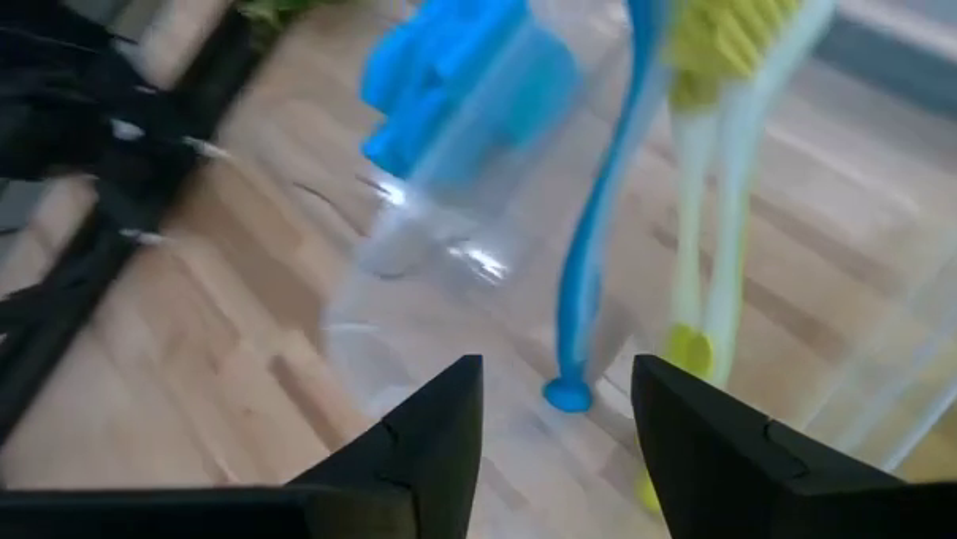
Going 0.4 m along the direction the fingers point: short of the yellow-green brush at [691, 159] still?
Nope
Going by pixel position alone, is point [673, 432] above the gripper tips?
Nope
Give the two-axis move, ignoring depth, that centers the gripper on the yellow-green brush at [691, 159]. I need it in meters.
right by 0.073, up by 0.026
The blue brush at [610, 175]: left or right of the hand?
right
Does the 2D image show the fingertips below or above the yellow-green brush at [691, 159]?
Below
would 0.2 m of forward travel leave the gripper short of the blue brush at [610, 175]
Nope
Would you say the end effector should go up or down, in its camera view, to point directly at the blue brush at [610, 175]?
up
